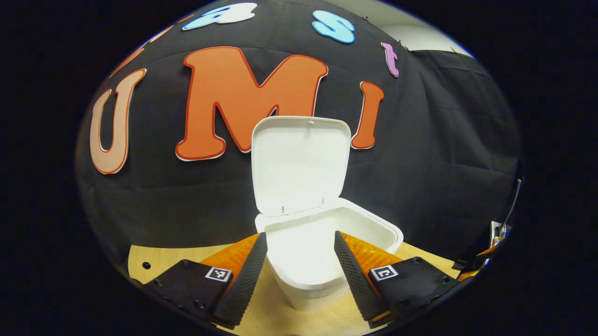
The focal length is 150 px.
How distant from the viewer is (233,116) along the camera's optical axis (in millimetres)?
285

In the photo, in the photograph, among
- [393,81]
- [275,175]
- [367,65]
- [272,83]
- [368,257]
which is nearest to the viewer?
[368,257]

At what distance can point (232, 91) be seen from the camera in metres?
0.26

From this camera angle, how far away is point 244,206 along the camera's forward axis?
40.4 centimetres

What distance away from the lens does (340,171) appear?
32.5cm

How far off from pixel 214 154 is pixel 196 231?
0.957 feet

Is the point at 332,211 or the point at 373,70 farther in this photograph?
the point at 373,70

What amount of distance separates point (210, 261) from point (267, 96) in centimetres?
35.0

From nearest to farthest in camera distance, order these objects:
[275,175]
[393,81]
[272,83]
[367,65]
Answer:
[275,175] → [272,83] → [367,65] → [393,81]

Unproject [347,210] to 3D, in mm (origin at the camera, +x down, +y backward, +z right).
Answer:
(95, -299, 105)

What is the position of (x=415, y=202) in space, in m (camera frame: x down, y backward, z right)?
(0.185, -0.596, 0.614)

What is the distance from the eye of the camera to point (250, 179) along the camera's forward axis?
0.38 m

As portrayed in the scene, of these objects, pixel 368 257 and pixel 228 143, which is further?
pixel 228 143

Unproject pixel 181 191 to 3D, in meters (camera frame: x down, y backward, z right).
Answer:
(0.059, -0.295, -0.301)

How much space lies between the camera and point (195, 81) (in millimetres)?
206

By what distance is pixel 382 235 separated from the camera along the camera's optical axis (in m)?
0.22

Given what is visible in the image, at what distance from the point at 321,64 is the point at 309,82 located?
9.4 cm

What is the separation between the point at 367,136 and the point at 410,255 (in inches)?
24.40

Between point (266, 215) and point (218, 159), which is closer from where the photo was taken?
point (266, 215)

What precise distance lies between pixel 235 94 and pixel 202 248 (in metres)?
0.60

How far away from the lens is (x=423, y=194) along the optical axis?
22.15 inches

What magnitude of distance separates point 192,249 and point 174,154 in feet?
1.42

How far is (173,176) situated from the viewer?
271 mm
